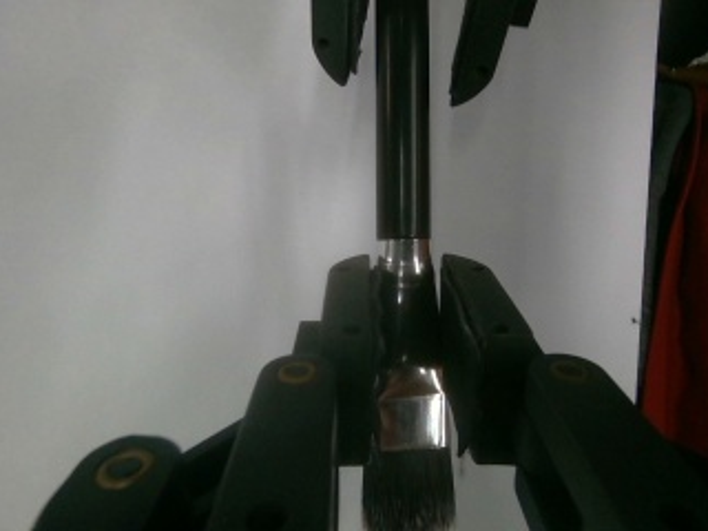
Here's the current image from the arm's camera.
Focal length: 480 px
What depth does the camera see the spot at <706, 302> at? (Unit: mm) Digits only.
202

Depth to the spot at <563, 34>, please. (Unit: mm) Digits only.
176

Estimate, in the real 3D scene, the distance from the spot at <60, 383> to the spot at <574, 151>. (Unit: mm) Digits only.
177

